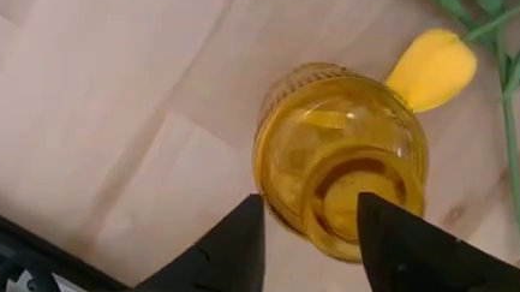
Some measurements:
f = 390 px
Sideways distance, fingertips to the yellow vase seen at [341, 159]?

From here, 0.009m to the right.

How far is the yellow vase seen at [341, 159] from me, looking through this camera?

About 0.108m.

